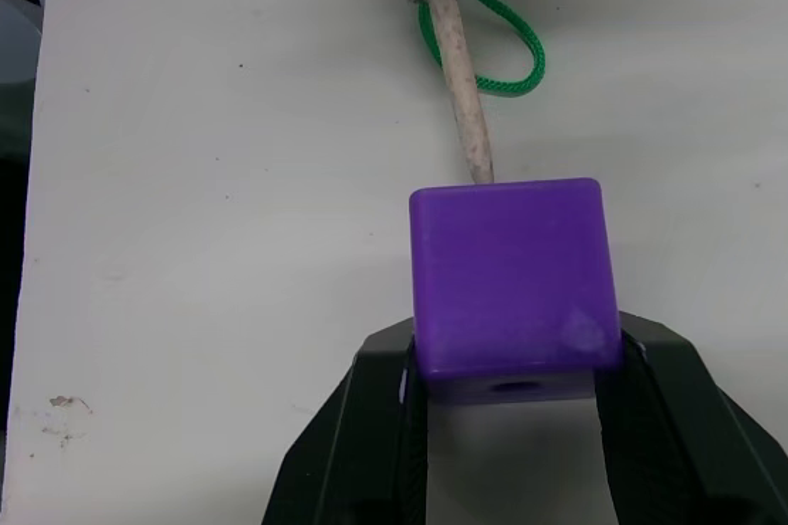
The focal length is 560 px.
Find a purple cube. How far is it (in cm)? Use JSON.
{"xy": [514, 283], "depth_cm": 7.8}
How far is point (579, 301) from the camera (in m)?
0.08
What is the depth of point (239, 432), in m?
0.10
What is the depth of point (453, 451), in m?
0.09
